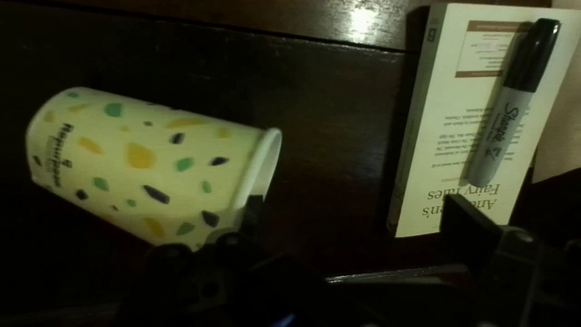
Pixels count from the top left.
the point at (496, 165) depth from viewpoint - 281 millimeters.
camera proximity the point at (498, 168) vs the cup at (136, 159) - The cup at (136, 159).
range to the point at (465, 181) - 303 millimeters.
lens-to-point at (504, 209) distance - 332 millimeters.
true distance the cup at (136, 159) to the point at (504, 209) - 338 millimeters.
